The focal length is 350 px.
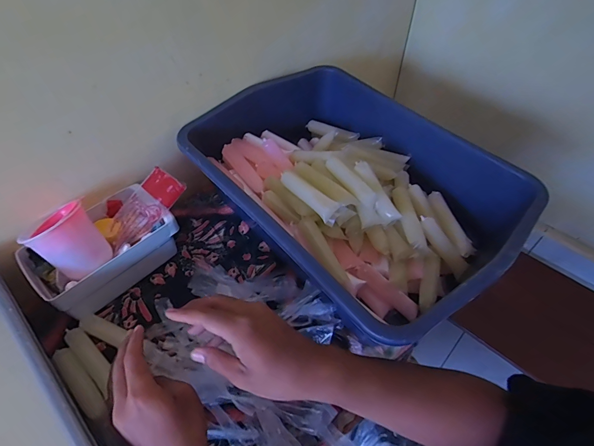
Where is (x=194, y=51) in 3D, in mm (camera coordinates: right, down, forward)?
(-157, -263, 531)

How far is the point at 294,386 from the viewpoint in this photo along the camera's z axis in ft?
1.07

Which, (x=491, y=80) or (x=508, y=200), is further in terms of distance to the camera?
(x=491, y=80)

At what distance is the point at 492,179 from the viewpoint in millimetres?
532

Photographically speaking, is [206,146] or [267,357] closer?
[267,357]

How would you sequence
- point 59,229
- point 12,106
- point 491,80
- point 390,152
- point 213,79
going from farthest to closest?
point 491,80, point 390,152, point 213,79, point 59,229, point 12,106

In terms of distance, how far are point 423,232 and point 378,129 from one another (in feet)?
0.76

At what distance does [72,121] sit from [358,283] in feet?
1.48

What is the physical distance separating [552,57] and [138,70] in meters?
0.74

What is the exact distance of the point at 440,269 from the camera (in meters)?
0.54

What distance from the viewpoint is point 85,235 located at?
0.48 metres

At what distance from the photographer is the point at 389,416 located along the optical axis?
360mm

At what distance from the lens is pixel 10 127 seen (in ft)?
1.36

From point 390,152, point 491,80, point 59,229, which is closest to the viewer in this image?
point 59,229

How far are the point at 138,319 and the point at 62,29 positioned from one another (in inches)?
15.55

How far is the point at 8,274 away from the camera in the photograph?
47.7 centimetres

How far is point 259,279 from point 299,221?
0.11 meters

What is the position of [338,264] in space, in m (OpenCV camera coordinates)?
(0.060, 0.060, 0.503)

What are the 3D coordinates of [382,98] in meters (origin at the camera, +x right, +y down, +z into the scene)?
(0.152, -0.222, 0.620)

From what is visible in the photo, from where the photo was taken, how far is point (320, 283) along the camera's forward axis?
15.95 inches

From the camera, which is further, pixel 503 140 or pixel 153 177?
pixel 503 140

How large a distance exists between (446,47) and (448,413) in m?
0.95

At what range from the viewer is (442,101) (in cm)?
104.6
